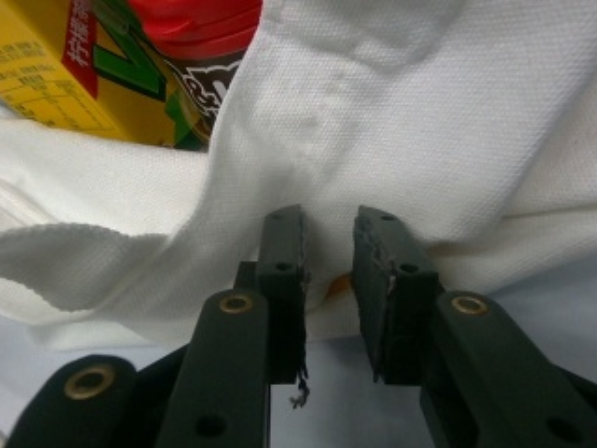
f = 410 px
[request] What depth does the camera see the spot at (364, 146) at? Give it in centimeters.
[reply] Around 10.1 centimeters
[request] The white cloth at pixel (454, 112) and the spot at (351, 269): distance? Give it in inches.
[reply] Around 1.7 inches
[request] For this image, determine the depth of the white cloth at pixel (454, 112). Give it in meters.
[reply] Around 0.086 meters
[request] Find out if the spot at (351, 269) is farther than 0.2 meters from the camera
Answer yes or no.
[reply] No
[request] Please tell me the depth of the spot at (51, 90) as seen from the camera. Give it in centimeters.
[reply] Around 11.4 centimeters
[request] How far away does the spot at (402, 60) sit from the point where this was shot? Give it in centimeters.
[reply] Around 8.9 centimeters
